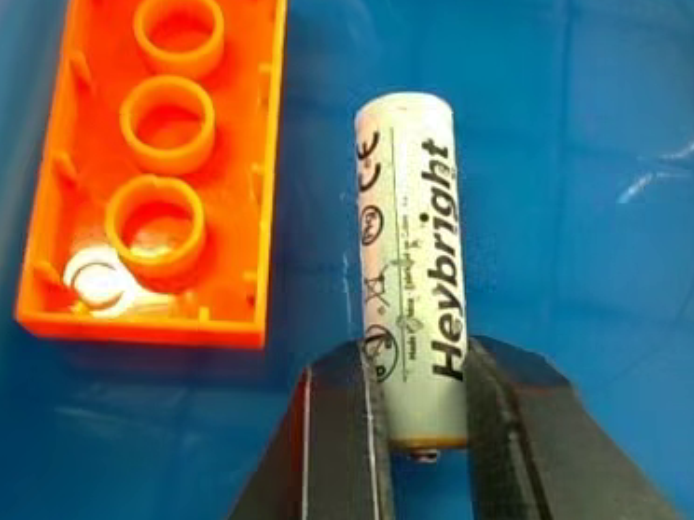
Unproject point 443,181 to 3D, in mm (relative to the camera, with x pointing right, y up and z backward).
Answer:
(14, 11, -108)

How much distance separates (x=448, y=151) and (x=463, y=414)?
0.133 ft

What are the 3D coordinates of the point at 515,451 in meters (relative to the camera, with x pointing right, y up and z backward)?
(0.016, -0.018, -0.069)

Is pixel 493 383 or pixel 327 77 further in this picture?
pixel 327 77

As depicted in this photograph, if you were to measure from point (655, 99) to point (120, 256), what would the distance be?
97 millimetres

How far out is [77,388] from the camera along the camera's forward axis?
10.0 cm

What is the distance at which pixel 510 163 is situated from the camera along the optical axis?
0.414 feet

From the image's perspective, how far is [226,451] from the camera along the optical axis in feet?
0.334

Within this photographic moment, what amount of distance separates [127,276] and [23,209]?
0.077ft

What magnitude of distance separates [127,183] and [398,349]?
4.2cm

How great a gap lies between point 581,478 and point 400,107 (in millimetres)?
66

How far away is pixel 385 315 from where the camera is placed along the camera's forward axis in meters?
0.096

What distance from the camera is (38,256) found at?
90 millimetres

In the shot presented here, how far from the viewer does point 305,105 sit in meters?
0.123

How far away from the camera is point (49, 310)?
91mm

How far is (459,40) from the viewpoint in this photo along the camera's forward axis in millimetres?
134

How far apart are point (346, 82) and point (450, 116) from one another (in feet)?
0.060

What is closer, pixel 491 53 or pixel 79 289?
pixel 79 289

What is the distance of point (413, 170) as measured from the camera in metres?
0.107

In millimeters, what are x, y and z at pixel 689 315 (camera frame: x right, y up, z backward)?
(55, -9, -121)
